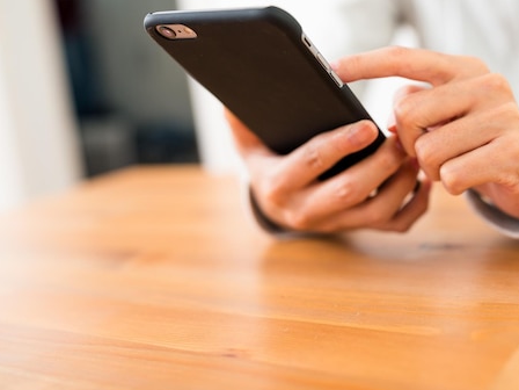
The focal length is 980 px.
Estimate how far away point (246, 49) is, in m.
0.475
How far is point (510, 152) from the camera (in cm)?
49.1
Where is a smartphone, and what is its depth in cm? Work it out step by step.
Location: (262, 74)
Edge pixels: (155, 12), (378, 146)
Span in pixels = √((378 − 155)² + (146 − 12)²) = 260 px
True span ≈ 13.0 cm
Depth = focal length × true span / span in pixels = 980 × 13.0 / 260 = 49.0 cm
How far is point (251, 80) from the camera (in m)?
0.504
